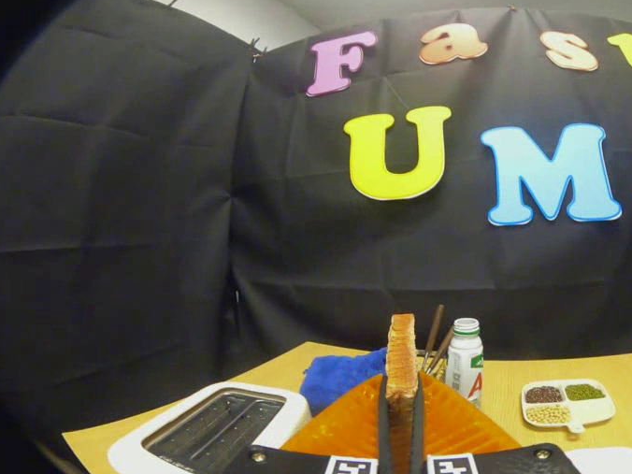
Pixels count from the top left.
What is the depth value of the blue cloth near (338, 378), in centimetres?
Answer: Roughly 49.0 cm.
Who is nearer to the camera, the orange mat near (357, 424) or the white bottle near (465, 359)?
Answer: The orange mat.
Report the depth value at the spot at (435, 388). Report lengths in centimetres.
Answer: Roughly 10.9 cm.
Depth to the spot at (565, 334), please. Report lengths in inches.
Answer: Roughly 21.6 in.
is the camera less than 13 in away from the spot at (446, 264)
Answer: Nope.
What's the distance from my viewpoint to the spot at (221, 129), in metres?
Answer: Roughly 1.111 m.
